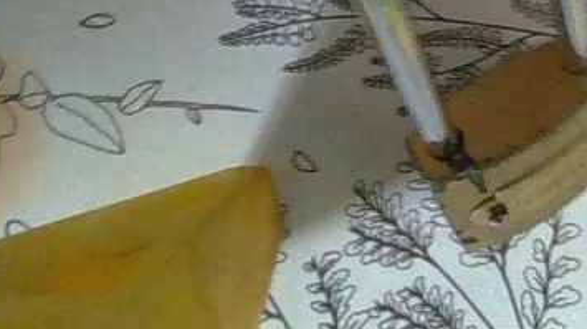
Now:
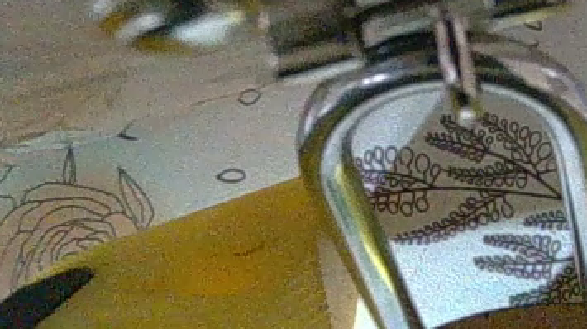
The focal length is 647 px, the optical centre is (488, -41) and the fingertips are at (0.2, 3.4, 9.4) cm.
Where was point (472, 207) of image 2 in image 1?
[358, 33]
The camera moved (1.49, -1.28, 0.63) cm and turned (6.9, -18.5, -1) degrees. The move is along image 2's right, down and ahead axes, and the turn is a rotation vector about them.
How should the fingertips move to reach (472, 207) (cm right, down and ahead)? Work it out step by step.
In image 1: (358, 33)
Lens distortion: small
Without the rotation = (358, 33) rotated by (-6.9, 18.5, 1) degrees = (567, 112)
Disparity in x = 567 - 472 = 95 px
Pixels from centre = 567 - 488 = 79 px
Depth = (focal length × move right - pixels from centre × move ahead) / disparity = (647 × 1.49 - 79 × 0.63) / 95 = (964.03 - 49.77) / 95 = 914.26 / 95 = 9.6 cm
Right of the camera = (x - centre x) × depth / focal length = (472 - 488) × 9.6 / 647 = -0.2 cm
Down from the camera = (y - centre y) × depth / focal length = (207 - (-41)) × 9.6 / 647 = 3.7 cm
Offset = (right, down, depth) - fingertips = (-0.2, 3.7, 9.6) - (0.2, 3.4, 9.4) = (-0.4, 0.3, 0.2) cm
Between the fingers? yes
